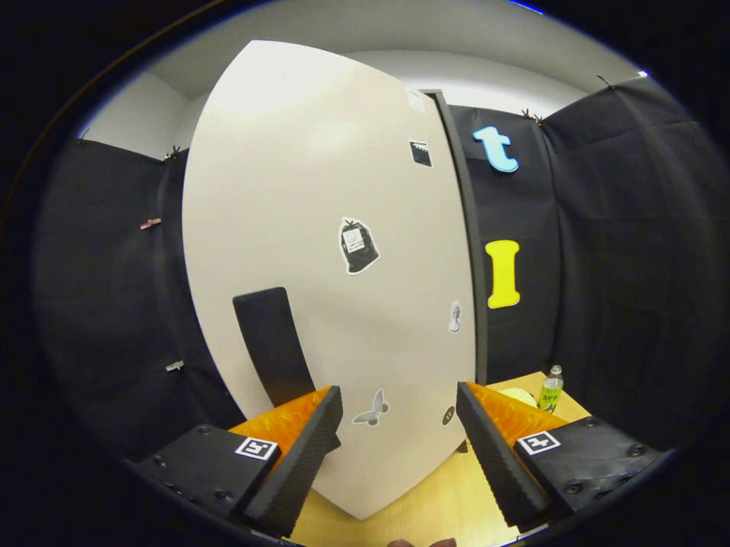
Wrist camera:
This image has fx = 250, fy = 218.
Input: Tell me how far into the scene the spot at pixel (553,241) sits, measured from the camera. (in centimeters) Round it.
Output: It's about 86 centimeters away.
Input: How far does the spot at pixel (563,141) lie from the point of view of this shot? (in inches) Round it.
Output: About 27 inches from the camera.
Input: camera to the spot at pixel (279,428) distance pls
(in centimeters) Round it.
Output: Somewhere near 9 centimeters.
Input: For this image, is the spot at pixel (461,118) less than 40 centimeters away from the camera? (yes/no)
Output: No
